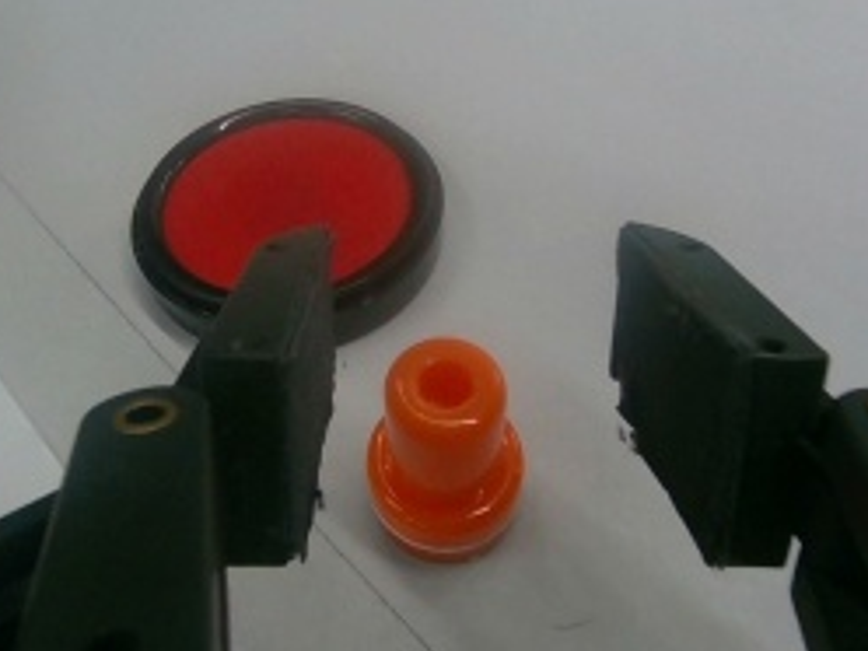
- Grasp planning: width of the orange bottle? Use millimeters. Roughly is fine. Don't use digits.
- Twenty-five millimetres
